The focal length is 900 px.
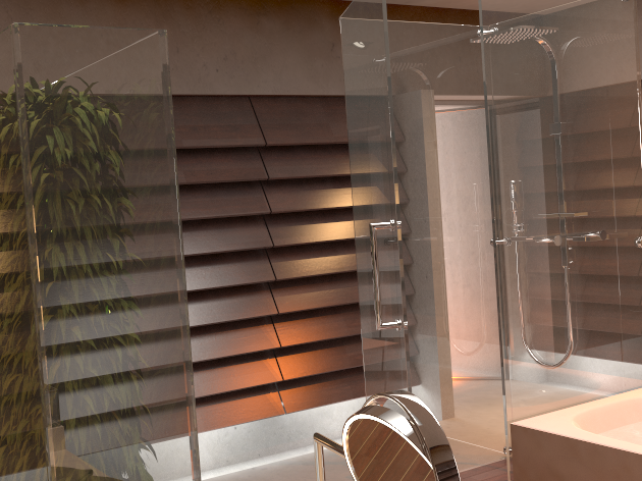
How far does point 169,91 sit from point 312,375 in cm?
332

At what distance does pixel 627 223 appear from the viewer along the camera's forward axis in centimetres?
380

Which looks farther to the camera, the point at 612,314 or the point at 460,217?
the point at 460,217

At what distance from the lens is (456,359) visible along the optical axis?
14.6 feet

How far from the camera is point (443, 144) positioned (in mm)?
4408

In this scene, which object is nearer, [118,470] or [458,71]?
[118,470]

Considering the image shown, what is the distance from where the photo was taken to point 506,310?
3.42 metres

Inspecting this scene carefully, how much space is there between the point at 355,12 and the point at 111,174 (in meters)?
1.96

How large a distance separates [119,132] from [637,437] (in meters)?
2.34

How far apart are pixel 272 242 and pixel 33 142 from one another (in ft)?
10.4

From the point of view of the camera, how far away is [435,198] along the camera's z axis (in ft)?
14.4

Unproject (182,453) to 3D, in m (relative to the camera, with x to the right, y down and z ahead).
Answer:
(-0.32, 0.50, 2.12)

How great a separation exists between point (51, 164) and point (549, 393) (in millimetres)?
2302

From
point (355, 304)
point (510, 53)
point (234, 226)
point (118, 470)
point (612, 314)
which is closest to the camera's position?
point (118, 470)

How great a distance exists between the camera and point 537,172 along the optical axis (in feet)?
11.5

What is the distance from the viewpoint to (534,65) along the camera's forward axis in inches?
138

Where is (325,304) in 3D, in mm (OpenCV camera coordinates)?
(26, 369, 5245)

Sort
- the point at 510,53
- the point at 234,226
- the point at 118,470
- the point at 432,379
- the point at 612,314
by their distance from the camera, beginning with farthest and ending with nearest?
the point at 234,226 → the point at 432,379 → the point at 612,314 → the point at 510,53 → the point at 118,470

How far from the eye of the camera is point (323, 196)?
17.3 feet

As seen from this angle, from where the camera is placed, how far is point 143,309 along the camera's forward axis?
6.79 ft

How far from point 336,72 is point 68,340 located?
3.67m

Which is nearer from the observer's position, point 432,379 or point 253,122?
point 432,379

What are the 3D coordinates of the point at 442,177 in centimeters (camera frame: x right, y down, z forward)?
(59, -31, 440)
